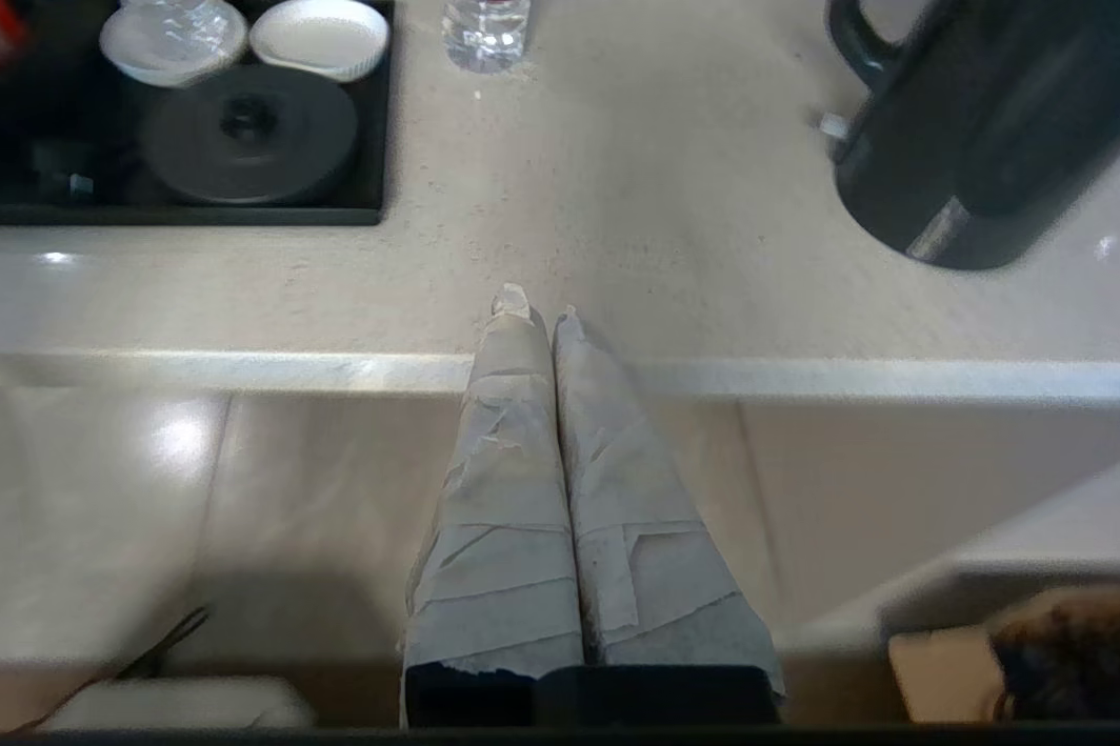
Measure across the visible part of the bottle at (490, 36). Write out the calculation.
Actual size ≈ 6.2 cm
Endpoints: (443, 36), (525, 36)
Size in pixels = 525 - 443 = 82 px
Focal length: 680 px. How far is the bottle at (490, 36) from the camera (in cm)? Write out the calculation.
Depth = focal length * actual size / size in pixels = 680 * 6.2 / 82 = 51.4 cm
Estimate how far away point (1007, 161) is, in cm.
36.3
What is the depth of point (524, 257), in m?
0.40
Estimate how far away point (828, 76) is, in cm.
51.0
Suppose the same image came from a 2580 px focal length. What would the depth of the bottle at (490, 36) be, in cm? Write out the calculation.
Depth = focal length * actual size / size in pixels = 2580 * 6.2 / 82 = 195.1 cm
